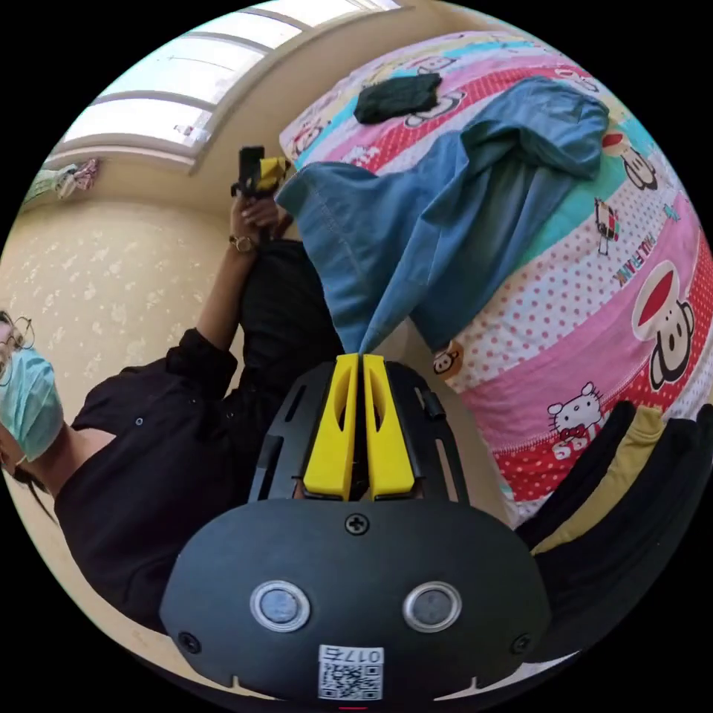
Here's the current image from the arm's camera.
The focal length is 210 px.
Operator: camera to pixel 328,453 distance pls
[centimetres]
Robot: Approximately 6.8 centimetres.
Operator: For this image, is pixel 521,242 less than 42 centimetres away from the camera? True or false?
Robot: true
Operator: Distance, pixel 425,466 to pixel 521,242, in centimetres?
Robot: My estimate is 30.2 centimetres.
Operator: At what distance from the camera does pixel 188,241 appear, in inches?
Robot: About 29.6 inches.
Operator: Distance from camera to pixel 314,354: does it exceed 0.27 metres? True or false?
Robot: true
